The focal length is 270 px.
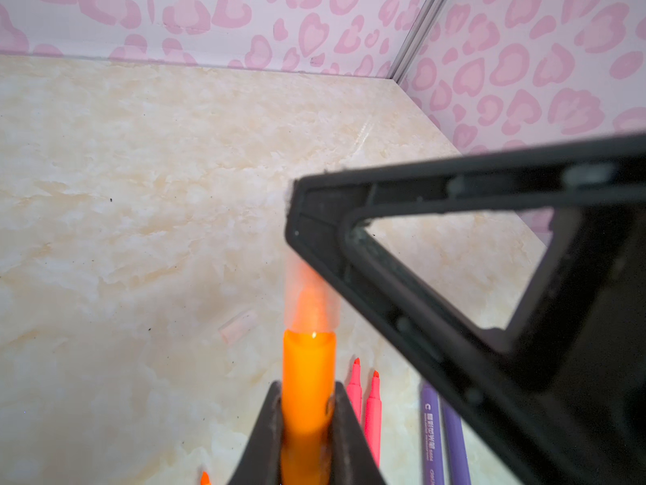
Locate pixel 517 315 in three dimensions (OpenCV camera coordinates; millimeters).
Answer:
(49, 17, 72)

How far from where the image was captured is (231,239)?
1.012 feet

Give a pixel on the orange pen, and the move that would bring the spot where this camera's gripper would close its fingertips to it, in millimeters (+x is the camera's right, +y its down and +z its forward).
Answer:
[307, 368], offset (3, -20, -24)

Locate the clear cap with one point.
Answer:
[311, 289]

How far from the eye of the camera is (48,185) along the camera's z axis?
25.9cm

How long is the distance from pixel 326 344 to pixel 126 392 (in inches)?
8.66

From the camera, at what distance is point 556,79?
54.7 centimetres

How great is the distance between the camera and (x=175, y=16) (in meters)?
0.421

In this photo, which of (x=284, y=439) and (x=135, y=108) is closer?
(x=284, y=439)

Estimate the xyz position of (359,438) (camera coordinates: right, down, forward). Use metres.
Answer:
(0.008, 0.041, 0.062)

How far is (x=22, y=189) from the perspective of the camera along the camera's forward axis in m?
0.247

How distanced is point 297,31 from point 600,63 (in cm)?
54.1

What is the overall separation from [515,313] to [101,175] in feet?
1.233

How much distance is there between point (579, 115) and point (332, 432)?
2.333ft

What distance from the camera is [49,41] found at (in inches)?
14.19

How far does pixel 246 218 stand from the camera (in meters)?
0.330

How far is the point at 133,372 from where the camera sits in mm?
210

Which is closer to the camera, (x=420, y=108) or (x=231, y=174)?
(x=231, y=174)

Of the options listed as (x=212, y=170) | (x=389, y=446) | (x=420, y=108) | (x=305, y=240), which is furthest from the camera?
(x=420, y=108)
